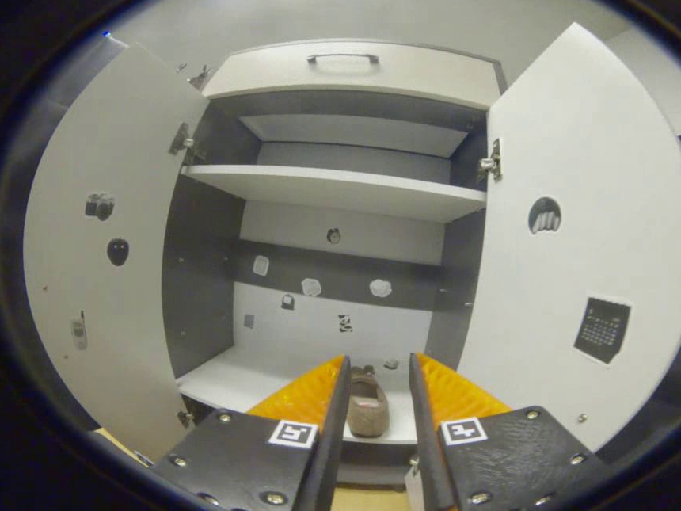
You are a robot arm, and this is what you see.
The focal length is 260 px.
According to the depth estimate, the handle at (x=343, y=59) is 29.5 cm from the camera.
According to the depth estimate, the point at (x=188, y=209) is 39.7 cm from the camera.
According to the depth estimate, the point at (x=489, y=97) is 26.6 cm from the camera.
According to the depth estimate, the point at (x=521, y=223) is 20.2 cm from the camera.
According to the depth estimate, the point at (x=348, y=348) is 58.1 cm from the camera.
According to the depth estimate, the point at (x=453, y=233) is 47.9 cm from the camera.
